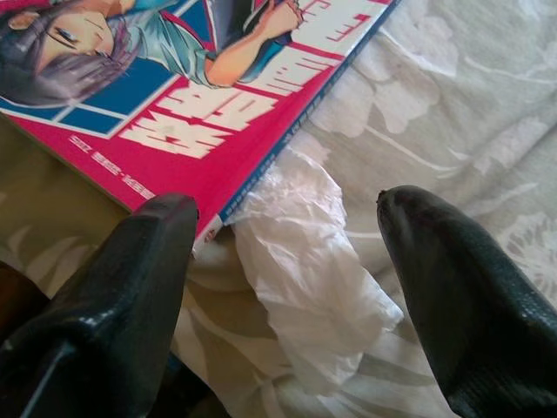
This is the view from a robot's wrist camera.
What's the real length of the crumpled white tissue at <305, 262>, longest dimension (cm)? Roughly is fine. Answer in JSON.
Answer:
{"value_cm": 8}
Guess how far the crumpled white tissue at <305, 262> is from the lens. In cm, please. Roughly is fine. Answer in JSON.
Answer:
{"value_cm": 12}
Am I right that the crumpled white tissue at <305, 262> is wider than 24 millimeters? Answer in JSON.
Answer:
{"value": true}
